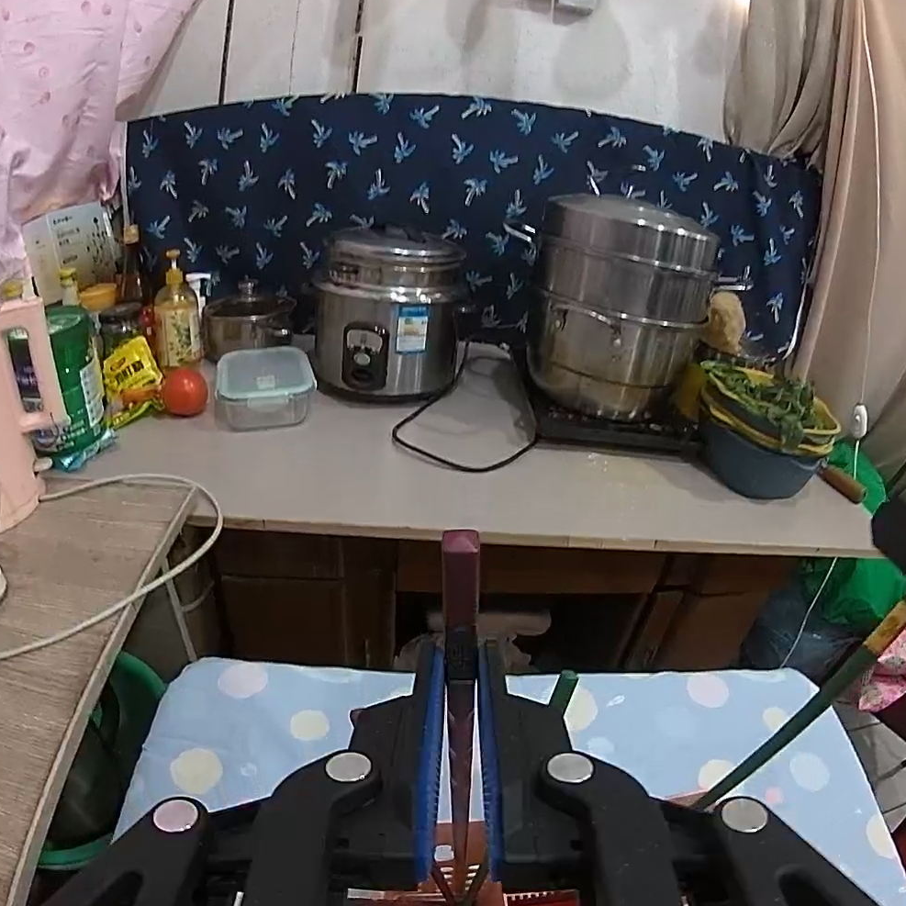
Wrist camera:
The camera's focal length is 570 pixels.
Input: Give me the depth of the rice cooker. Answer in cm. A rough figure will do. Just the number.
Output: 79
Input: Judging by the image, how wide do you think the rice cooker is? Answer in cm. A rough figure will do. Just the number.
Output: 22
